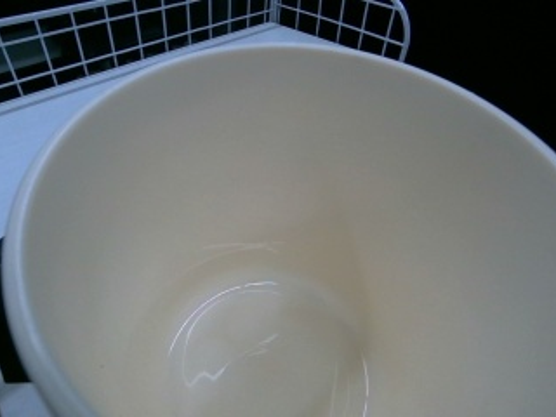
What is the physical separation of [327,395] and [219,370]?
0.115 feet

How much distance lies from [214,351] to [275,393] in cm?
2.4

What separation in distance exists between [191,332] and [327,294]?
0.055 metres

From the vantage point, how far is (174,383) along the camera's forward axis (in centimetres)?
11.3

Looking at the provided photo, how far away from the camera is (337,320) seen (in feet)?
0.474

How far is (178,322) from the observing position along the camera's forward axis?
12.9cm

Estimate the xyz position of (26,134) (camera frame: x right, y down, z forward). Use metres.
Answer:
(-0.161, -0.047, 0.229)

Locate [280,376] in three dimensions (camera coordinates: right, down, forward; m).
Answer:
(0.001, 0.054, 0.122)

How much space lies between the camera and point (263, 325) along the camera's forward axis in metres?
0.138

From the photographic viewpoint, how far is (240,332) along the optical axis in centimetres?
13.4

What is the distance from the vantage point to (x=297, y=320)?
14.2 cm

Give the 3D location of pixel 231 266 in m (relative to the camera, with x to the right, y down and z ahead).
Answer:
(-0.018, 0.023, 0.149)

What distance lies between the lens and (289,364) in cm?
12.6

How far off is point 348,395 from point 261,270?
5.6 centimetres

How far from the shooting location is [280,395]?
4.58 inches

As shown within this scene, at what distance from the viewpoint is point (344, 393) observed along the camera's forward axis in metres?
0.122
